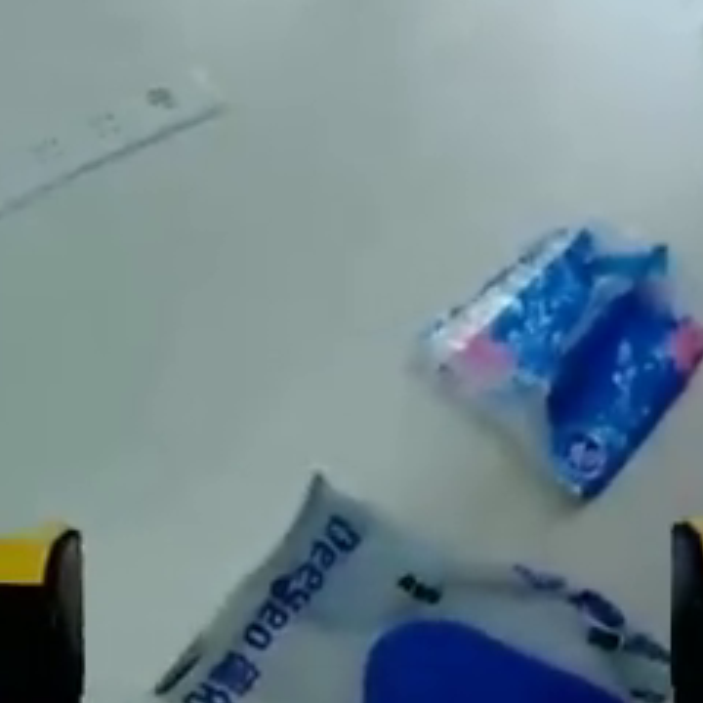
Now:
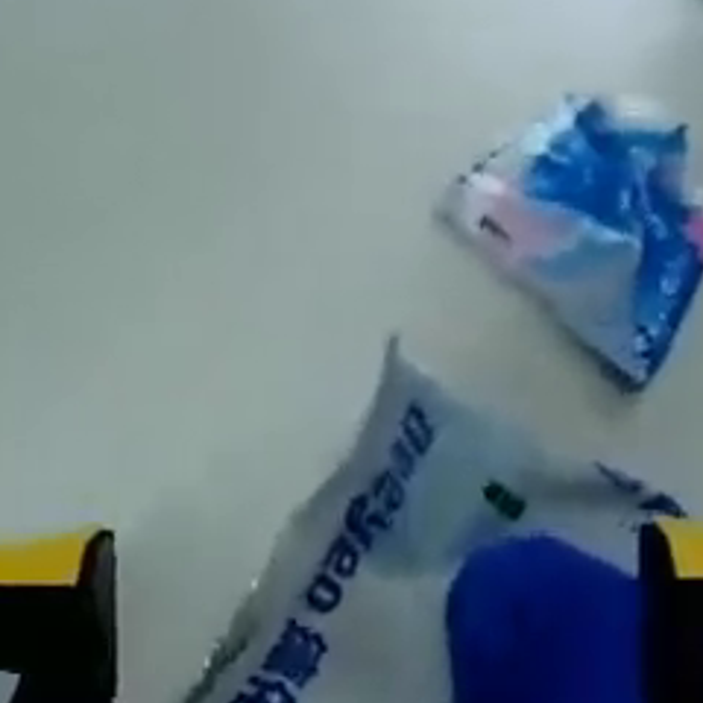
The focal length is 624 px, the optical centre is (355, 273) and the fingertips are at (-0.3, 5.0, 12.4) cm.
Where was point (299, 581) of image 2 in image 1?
[237, 626]
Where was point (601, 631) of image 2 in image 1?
[505, 698]
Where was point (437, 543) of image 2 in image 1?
[357, 616]
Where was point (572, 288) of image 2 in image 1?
[525, 414]
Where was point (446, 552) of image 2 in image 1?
[364, 623]
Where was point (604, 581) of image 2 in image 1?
[508, 658]
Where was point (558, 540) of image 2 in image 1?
[465, 625]
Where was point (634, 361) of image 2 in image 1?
[576, 475]
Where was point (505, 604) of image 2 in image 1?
[409, 668]
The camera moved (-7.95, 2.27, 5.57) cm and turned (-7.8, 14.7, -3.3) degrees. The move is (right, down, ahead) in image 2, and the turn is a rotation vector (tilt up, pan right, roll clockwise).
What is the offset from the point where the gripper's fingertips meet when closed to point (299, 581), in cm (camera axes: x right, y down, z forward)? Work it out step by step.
Same point in image 1: (237, 626)
Lens distortion: too large to triangulate
Depth: about 12.3 cm
Right of the camera: about -1.2 cm
Down from the camera: about 6.7 cm
Offset = (right, down, depth) - fingertips = (-1.2, 6.7, 12.3) - (-0.3, 5.0, 12.4) = (-0.9, 1.7, -0.1) cm
Is that point where the fingertips would close? maybe
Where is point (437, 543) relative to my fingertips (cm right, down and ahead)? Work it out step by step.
Same point in image 1: (357, 616)
Lens distortion: noticeable, but triangulation still works here
Without the rotation = (357, 616) rotated by (7.8, -14.7, 3.3) degrees = (181, 517)
Parallax in x = 181 - 437 = -256 px
Pixels from centre = 181 - 355 = -174 px
Depth = (focal length * move right - pixels from centre * move ahead) / parallax = (624 * (-7.95) - (-174) * 5.57) / (-256) = (-4960.8 - (-969.18)) / (-256) = -3991.62 / (-256) = 15.6 cm
Right of the camera: about 2.2 cm
Down from the camera: about 7.3 cm
Offset = (right, down, depth) - fingertips = (2.2, 7.3, 15.6) - (-0.3, 5.0, 12.4) = (2.5, 2.3, 3.2) cm
Is that point where the fingertips would close? no
